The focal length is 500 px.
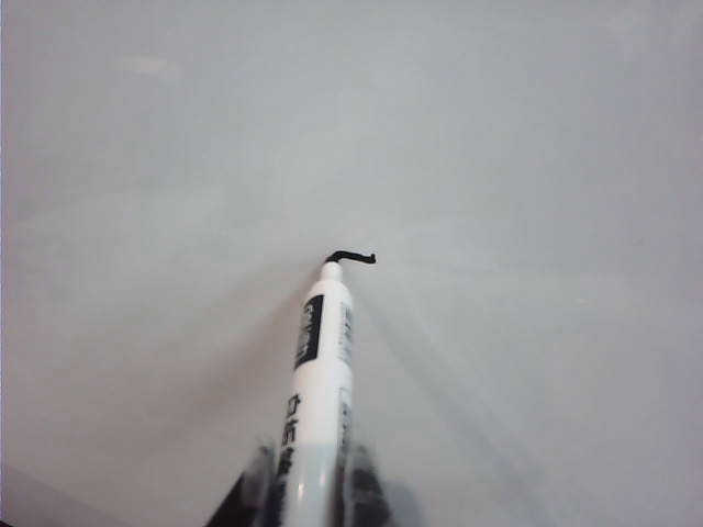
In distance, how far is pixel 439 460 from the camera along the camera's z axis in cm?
19.1

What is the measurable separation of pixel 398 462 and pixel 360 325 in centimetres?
5.9

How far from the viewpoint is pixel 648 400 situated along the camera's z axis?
0.160 metres

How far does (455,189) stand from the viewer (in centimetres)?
16.0

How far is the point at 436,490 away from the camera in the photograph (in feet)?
0.643

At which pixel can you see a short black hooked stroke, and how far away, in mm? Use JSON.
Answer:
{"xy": [354, 256], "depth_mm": 176}

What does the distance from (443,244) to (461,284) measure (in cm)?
1.5

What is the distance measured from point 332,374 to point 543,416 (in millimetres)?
97

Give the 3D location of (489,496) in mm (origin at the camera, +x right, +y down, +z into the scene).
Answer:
(50, 88, 189)

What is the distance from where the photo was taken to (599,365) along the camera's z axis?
161 millimetres

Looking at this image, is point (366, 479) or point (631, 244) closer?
point (366, 479)

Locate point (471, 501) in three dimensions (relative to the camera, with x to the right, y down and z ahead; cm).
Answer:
(4.4, 9.2, 19.2)

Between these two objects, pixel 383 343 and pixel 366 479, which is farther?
pixel 383 343

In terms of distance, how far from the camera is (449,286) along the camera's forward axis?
0.555 feet

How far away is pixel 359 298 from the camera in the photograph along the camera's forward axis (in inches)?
7.07

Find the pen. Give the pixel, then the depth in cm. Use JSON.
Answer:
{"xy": [315, 384], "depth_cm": 10.7}

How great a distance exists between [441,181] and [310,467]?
101 mm

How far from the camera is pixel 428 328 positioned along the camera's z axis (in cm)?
17.6
